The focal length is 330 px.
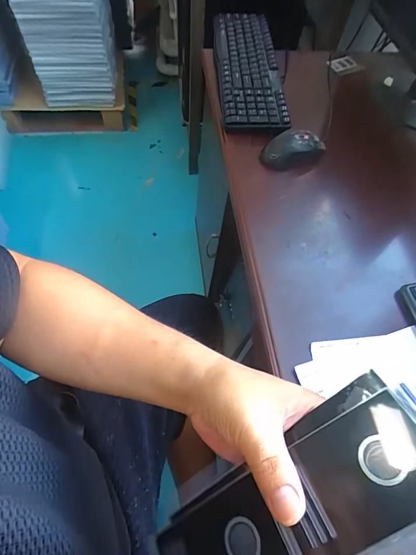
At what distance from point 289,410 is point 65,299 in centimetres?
19.4

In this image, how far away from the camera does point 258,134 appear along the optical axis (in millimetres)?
601

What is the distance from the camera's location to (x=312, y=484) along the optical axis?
0.657ft

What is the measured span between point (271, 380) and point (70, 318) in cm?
16.7

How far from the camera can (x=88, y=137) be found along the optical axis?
147.7 cm

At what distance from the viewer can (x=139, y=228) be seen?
1.677 m

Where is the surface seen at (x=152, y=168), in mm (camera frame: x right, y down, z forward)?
(-249, -495, 1514)

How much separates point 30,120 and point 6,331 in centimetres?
147.2

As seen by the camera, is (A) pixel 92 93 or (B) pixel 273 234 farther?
(A) pixel 92 93

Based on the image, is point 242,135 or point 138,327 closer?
point 138,327

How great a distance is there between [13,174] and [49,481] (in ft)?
5.210

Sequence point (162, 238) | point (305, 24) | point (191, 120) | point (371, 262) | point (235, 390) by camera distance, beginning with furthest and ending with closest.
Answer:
point (162, 238) > point (191, 120) > point (305, 24) > point (371, 262) > point (235, 390)

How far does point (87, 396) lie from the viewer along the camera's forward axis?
42.6 cm

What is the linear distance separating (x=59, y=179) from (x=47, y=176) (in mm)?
50

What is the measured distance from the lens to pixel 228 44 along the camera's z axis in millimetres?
703

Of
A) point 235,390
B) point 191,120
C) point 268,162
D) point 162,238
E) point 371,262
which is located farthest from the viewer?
point 162,238

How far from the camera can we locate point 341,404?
0.216 m

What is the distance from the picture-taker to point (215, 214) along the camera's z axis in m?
1.446

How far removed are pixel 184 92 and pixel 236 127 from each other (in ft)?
2.678

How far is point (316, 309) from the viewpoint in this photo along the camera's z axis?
1.510 feet

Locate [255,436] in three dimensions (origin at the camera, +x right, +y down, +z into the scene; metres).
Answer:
(0.029, 0.096, 0.202)

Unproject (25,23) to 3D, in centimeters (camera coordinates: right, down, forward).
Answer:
(-61.3, -85.3, 112.2)

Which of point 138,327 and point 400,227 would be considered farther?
point 400,227
